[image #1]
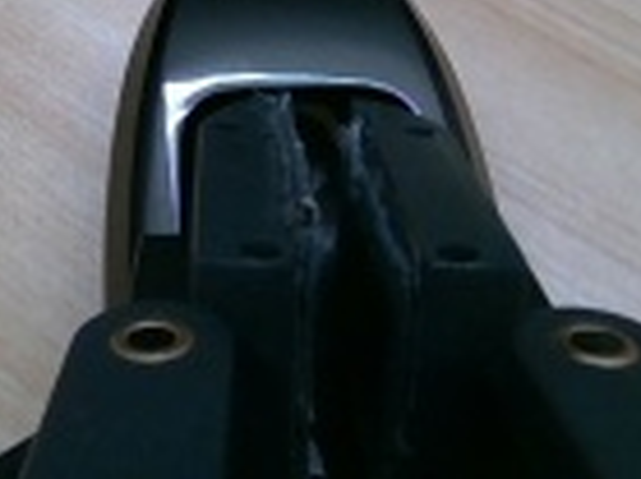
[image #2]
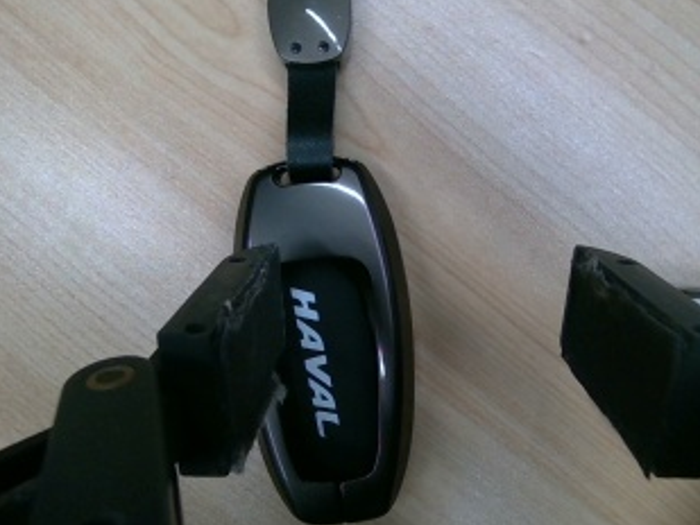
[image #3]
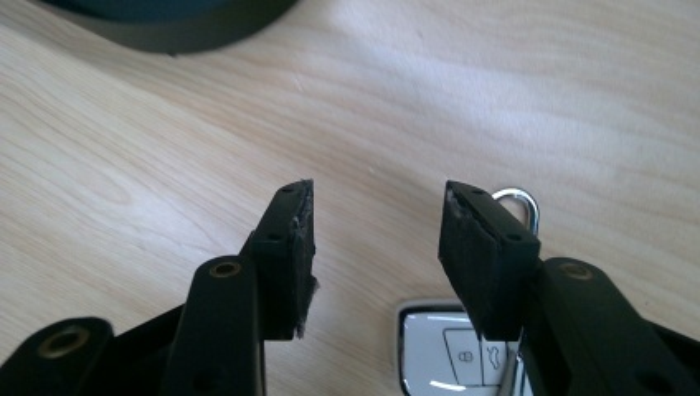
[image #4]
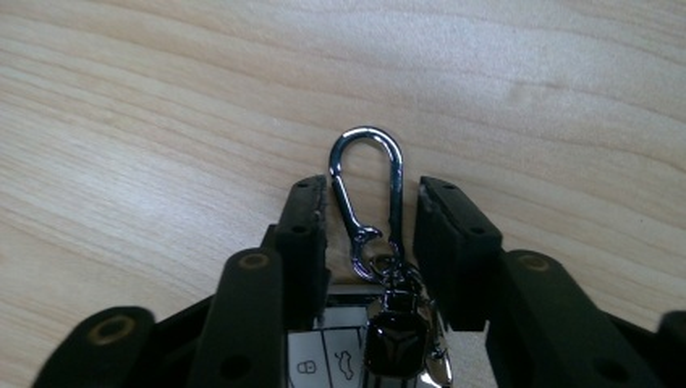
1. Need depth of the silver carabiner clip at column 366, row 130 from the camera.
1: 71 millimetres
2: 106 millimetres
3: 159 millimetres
2
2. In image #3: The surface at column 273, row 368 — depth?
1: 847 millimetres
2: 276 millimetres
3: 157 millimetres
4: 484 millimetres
3
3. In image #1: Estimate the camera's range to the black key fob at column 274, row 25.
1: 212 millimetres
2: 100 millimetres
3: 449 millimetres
2
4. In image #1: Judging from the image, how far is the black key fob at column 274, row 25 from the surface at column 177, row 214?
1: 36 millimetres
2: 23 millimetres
2
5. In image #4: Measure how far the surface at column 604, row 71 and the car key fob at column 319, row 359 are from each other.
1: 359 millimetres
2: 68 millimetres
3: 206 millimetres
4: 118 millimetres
4
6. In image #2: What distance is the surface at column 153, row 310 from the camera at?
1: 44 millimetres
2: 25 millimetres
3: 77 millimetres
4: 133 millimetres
4
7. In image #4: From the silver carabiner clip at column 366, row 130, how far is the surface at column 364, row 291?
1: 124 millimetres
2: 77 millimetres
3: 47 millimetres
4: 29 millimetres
3
